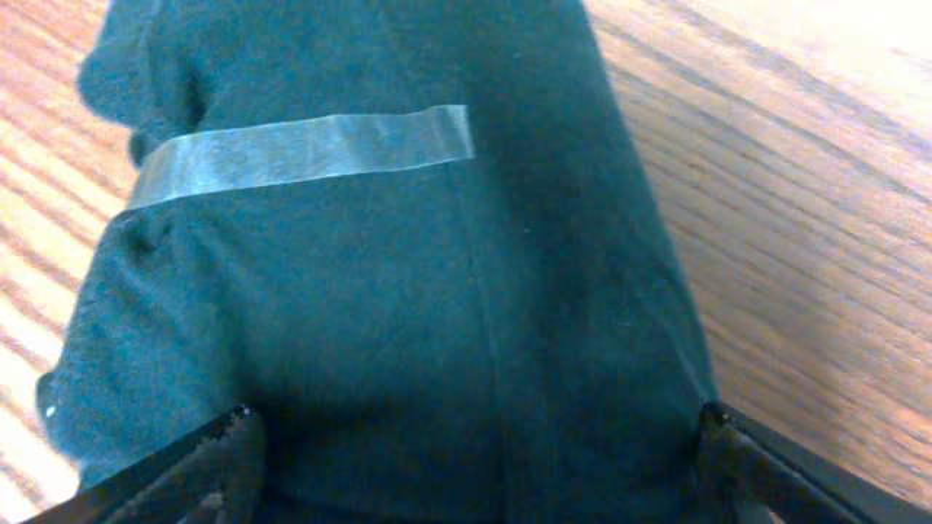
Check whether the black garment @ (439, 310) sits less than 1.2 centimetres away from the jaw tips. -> no
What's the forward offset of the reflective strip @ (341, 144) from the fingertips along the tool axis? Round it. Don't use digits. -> five centimetres
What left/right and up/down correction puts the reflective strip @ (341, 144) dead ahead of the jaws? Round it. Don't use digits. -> three centimetres to the left and five centimetres up
